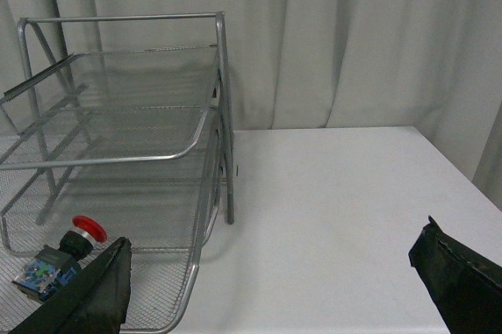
To line the gripper up with the rack at (180, 305), it should move 0.05 m to the left and 0.15 m down.
Counting only the direction the gripper points, the rack at (180, 305) is ahead of the jaw tips by 0.09 m.
